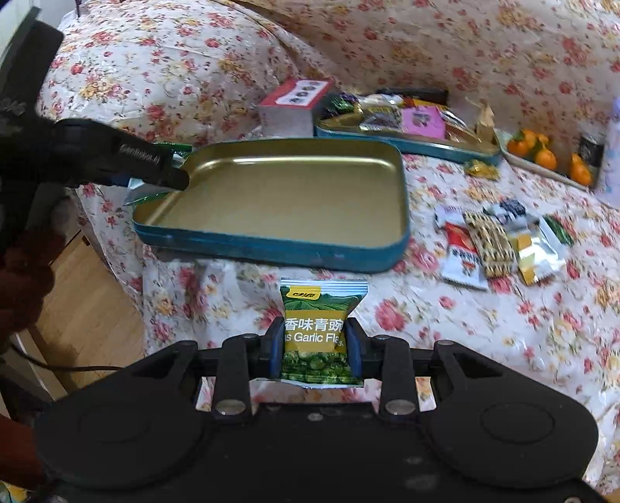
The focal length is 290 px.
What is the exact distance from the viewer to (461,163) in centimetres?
38.8

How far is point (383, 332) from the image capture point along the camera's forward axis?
0.734ft

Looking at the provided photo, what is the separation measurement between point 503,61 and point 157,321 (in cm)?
67.4

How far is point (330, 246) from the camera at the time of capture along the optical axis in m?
0.242

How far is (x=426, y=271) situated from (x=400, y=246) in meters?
0.042

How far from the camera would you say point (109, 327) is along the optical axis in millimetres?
915

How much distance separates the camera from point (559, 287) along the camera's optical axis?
0.223 m

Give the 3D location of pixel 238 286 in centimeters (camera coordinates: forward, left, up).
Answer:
(26.5, 7.5, -3.1)

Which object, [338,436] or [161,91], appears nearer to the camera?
[338,436]

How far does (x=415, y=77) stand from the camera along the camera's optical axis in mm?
481

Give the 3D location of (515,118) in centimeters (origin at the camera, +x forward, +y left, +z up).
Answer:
(43.1, -39.4, 27.1)

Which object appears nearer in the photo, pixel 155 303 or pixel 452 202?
pixel 155 303

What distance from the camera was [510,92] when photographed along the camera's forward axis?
0.393 meters

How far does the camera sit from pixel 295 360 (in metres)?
0.125

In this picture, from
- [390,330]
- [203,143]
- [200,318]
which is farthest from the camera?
[203,143]

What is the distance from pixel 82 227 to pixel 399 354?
24.88 inches

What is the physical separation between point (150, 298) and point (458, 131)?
0.503 m

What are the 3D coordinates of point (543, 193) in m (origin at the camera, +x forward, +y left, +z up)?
(0.333, -0.342, 0.092)

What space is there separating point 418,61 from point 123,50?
518 mm

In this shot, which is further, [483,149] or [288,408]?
[483,149]

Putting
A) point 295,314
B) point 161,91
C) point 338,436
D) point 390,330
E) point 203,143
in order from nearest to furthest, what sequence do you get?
1. point 338,436
2. point 295,314
3. point 390,330
4. point 161,91
5. point 203,143

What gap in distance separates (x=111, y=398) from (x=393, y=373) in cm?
7.2

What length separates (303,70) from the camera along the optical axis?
0.522 metres
